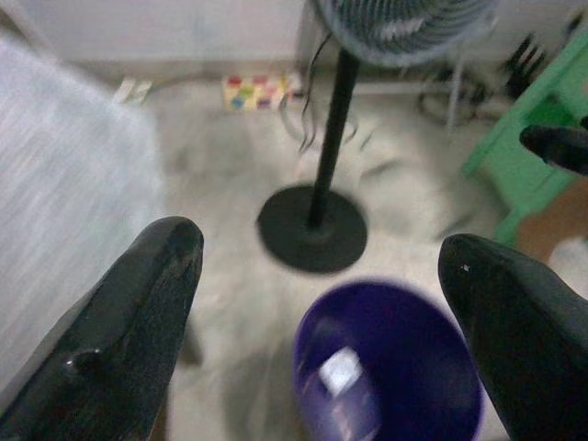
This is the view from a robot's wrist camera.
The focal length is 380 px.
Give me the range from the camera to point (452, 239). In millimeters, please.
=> Approx. 96 millimeters.
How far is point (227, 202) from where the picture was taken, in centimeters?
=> Approx. 97.8 centimeters.
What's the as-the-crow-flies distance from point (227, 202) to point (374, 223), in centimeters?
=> Approx. 39.1 centimeters.
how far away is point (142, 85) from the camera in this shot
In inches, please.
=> Approx. 47.2 inches.
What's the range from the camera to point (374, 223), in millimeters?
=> Approx. 991 millimeters.
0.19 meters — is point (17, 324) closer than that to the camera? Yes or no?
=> Yes.
